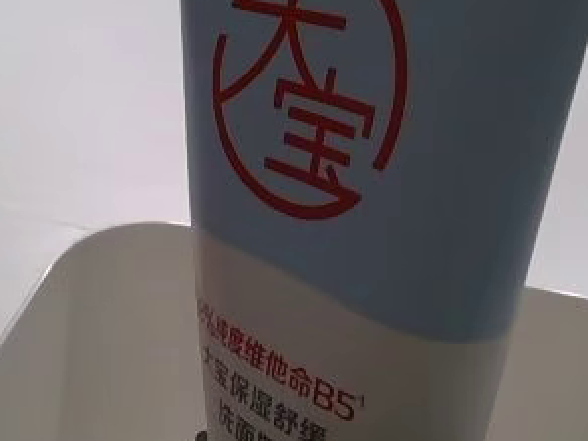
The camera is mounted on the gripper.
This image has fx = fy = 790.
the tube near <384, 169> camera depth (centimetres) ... 9
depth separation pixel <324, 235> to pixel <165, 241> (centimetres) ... 16
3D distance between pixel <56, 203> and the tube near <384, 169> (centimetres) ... 39
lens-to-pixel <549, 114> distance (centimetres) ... 9
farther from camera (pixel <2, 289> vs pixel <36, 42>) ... pixel <36, 42>
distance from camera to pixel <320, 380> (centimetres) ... 11
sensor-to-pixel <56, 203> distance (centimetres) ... 45
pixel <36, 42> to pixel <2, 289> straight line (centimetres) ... 27
